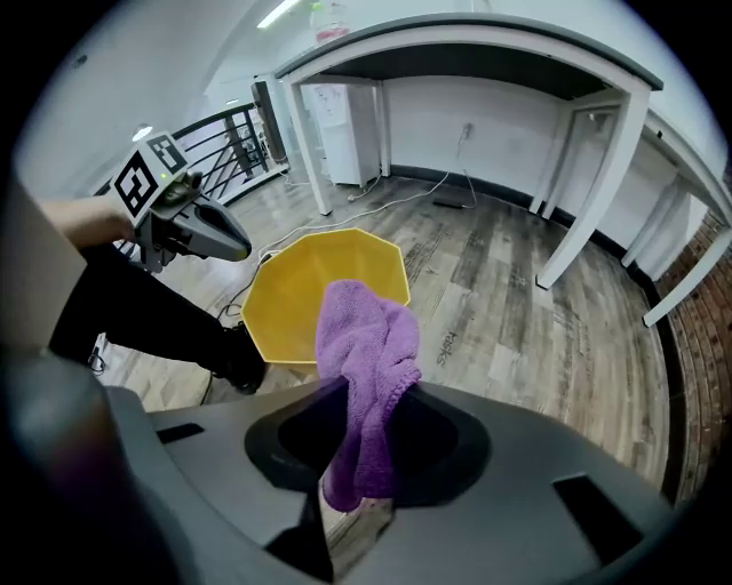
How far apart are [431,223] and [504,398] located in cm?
74.9

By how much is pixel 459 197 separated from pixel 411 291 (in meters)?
0.83

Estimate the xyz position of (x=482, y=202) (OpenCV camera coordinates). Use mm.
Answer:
(678, -568, 881)

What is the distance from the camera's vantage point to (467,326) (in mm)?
454

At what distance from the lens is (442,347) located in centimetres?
42.8

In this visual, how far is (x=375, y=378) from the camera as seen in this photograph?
0.303 feet

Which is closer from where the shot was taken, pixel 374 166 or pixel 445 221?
pixel 445 221

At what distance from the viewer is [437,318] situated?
1.580 feet

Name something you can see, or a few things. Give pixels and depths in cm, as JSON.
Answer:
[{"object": "cloth", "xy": [367, 342], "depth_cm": 10.2}]

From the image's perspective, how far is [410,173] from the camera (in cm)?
114.8

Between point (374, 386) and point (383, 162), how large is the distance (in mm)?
1524

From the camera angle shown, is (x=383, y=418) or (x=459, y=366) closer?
(x=383, y=418)

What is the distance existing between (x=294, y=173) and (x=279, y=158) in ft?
1.28

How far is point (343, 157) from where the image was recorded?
1.01m

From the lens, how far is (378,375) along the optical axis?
0.303 feet

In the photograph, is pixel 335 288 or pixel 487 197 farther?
pixel 487 197

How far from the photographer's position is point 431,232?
72.6 cm

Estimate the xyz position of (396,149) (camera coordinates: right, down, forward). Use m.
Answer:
(0.187, -1.091, 1.058)
